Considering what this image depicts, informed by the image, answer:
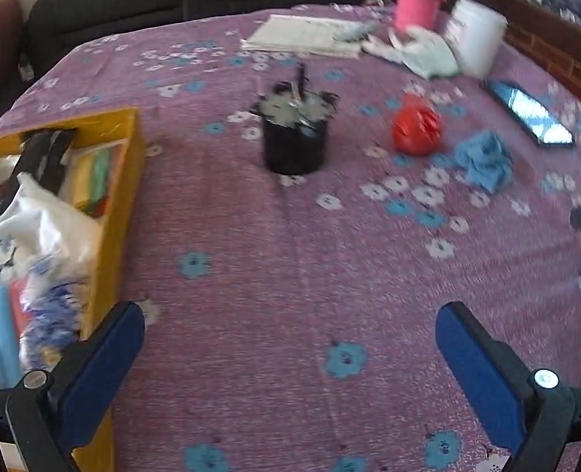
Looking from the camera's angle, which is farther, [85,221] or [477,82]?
[477,82]

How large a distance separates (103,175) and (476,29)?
500 mm

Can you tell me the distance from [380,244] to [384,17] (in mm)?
591

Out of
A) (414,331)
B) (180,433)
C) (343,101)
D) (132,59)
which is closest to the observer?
(180,433)

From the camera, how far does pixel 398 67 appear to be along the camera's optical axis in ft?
1.44

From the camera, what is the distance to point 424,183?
286mm

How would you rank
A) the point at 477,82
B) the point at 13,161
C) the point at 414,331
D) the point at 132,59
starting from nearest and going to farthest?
the point at 414,331 < the point at 13,161 < the point at 477,82 < the point at 132,59

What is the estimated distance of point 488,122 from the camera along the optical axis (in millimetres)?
354

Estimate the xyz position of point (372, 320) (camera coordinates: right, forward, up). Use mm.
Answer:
(49, 203, -51)

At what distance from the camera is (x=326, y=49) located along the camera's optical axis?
1.566 feet

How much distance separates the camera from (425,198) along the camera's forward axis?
0.27 meters

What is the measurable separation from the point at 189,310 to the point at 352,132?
23.3cm

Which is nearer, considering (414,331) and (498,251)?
(414,331)

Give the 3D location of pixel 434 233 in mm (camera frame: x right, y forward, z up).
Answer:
(108, 247, 1)

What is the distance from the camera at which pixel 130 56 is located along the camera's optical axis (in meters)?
0.52

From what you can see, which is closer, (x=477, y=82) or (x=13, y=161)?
(x=13, y=161)

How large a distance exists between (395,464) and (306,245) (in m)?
0.15

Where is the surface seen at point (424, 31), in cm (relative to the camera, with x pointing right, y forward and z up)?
(20.1, 42.6, 29.9)

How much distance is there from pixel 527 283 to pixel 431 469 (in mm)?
150

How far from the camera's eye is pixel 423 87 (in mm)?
401

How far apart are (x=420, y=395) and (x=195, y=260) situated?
166mm

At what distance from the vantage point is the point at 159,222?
0.840ft

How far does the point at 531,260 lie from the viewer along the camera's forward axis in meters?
0.23
